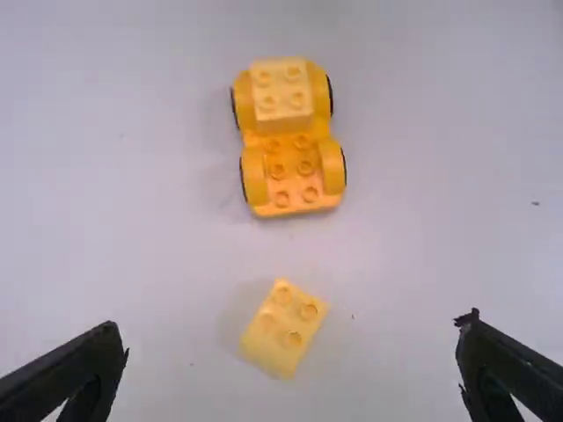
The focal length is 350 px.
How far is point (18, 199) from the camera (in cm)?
22.0
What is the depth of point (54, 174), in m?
0.224
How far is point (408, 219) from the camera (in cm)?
21.2
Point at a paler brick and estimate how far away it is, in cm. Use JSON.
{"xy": [281, 92], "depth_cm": 19.1}
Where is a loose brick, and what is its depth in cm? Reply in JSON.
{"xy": [283, 329], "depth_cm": 18.0}
